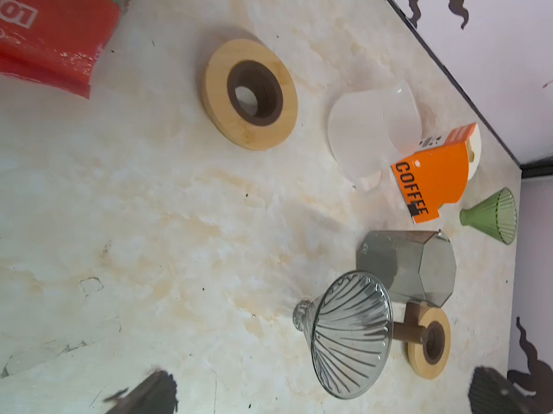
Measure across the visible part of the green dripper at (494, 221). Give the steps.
Actual size ≈ 8.1 cm
Edges: (483, 201), (506, 244)
Size in pixels = √((506 - 483)² + (244 - 201)²) = 49 px
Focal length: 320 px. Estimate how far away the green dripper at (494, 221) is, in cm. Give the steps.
Depth = focal length · actual size / size in pixels = 320 · 8.1 / 49 = 52.9 cm
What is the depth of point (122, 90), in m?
0.260
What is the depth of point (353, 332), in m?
0.341
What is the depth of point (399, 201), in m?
0.490
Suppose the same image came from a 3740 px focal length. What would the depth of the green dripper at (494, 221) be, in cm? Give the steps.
Depth = focal length · actual size / size in pixels = 3740 · 8.1 / 49 = 618.2 cm
